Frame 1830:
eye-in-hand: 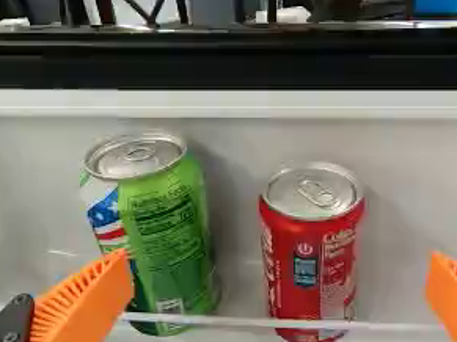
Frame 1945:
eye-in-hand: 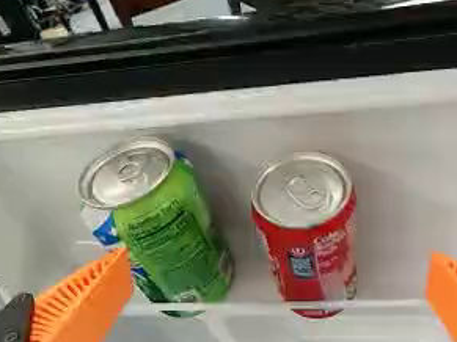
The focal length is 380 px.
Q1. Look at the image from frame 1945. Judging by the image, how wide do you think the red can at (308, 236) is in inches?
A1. 1.9 inches.

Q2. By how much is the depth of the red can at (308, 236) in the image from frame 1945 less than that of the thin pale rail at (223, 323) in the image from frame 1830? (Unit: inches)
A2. 1.2 inches.

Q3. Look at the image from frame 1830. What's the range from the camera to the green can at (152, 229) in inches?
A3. 7.5 inches.

